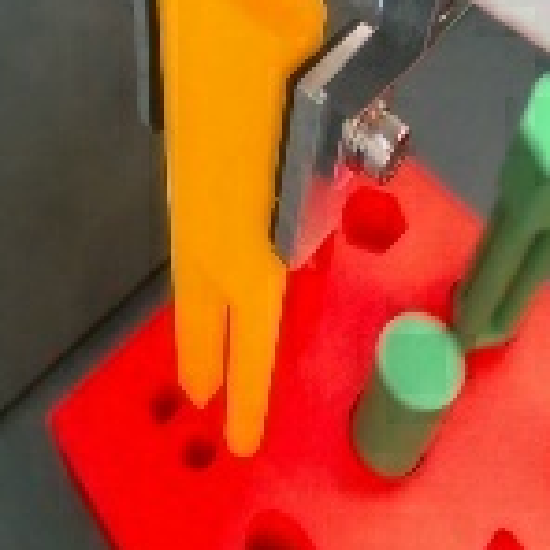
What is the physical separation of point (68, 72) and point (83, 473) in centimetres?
16.8

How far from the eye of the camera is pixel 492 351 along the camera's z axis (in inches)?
11.85

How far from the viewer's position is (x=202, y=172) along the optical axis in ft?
0.482

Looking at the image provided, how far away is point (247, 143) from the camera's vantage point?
0.128m

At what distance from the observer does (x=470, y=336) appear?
289mm

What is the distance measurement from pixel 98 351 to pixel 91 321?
0.014 m

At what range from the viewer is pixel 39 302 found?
1.023 feet

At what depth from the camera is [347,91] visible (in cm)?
10.5

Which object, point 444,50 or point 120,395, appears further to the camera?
point 444,50

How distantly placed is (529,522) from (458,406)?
1.80 inches

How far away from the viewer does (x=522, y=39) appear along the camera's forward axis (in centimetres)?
50.4

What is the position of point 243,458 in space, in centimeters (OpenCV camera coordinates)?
(-1.5, 6.2, 26.1)

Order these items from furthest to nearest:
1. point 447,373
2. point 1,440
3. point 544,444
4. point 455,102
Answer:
point 455,102
point 1,440
point 544,444
point 447,373

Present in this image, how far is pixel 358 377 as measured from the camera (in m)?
0.287

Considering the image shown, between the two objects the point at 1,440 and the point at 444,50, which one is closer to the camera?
the point at 1,440

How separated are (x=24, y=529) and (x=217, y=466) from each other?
110 millimetres

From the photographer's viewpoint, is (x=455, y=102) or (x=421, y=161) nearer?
(x=421, y=161)

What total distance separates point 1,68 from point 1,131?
25 millimetres

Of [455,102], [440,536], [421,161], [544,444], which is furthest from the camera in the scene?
[455,102]

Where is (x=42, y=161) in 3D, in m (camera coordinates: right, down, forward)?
(-0.128, -0.047, 0.308)

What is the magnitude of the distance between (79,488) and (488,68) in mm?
390

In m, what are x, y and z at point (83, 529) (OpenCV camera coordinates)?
(-0.098, 0.098, 0.287)

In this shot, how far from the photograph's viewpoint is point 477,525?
0.260 meters
